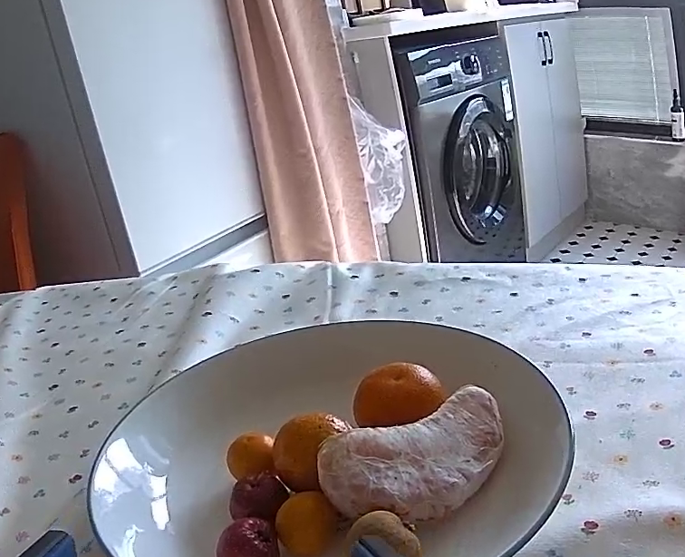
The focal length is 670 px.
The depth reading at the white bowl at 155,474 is 1 ft.
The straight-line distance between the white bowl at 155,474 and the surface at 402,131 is 5 ft.
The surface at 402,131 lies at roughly 6 ft from the camera.
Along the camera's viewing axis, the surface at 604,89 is 9 ft out.
